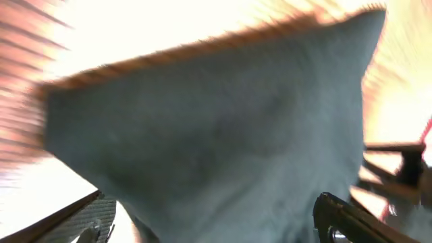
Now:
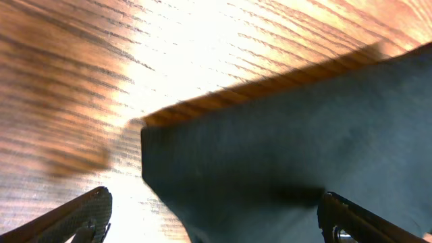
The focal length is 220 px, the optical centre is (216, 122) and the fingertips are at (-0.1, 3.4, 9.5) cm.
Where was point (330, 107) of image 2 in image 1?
[258, 67]
